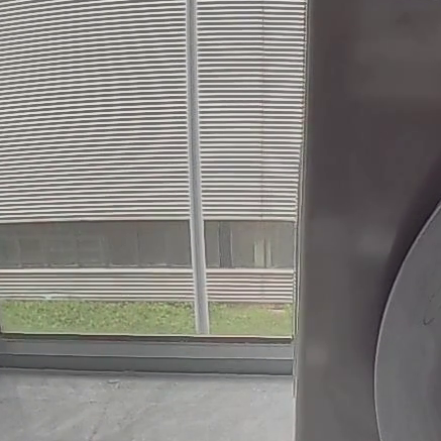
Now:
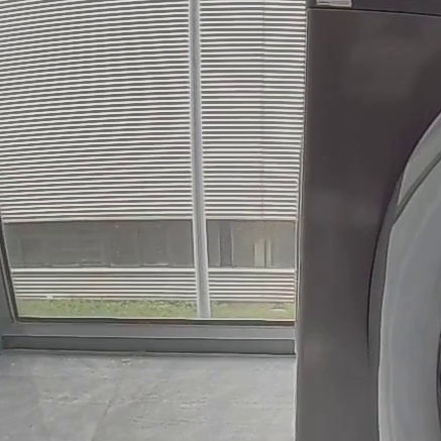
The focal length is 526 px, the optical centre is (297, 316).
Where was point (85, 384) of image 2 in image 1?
[70, 408]
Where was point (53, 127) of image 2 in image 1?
[48, 128]
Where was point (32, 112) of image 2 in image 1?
[26, 112]
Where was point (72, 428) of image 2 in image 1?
out of view
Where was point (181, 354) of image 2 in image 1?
[173, 374]
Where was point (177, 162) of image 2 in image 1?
[168, 169]
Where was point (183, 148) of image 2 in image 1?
[174, 154]
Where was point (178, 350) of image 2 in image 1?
[170, 370]
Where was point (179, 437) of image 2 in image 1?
out of view
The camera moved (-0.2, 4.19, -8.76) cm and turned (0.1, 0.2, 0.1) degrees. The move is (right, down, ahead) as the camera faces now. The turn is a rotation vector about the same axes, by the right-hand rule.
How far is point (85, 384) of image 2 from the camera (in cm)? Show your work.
Same point in image 1: (70, 408)
Lens distortion: too large to triangulate
Estimated depth ≈ 117.1 cm
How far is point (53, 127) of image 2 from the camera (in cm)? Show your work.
Same point in image 1: (48, 128)
Lens distortion: too large to triangulate
Estimated depth ≈ 113.1 cm
